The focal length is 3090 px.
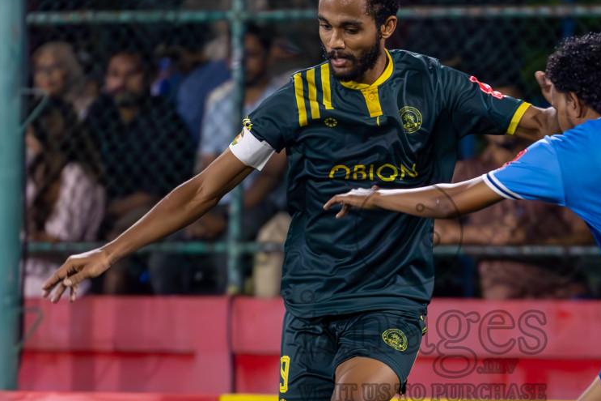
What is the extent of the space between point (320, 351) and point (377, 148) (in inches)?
28.1

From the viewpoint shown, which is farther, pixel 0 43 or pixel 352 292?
pixel 0 43

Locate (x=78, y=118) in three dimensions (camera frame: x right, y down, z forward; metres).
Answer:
(-1.21, -0.44, 16.90)

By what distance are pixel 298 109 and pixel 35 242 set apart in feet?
21.1

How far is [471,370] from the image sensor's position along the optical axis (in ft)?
50.6

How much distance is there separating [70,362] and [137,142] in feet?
4.07

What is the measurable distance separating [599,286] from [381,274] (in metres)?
5.94

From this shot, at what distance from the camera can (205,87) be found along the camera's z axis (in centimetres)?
1698

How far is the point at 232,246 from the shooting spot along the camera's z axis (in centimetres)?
1592

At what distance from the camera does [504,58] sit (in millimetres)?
16463

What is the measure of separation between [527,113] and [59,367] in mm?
6429

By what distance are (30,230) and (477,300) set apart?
2.80 metres

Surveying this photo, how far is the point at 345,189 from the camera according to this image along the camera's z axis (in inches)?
412

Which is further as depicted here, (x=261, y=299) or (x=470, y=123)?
(x=261, y=299)

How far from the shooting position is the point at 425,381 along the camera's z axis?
50.5 feet

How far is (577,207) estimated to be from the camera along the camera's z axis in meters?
9.80

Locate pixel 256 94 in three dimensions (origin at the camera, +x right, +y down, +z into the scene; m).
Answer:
(-0.24, -0.57, 16.73)

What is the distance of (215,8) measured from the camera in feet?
57.1

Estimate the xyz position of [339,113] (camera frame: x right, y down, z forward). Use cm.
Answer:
(13, -29, 1044)

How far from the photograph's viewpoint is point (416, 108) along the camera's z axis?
1055 centimetres
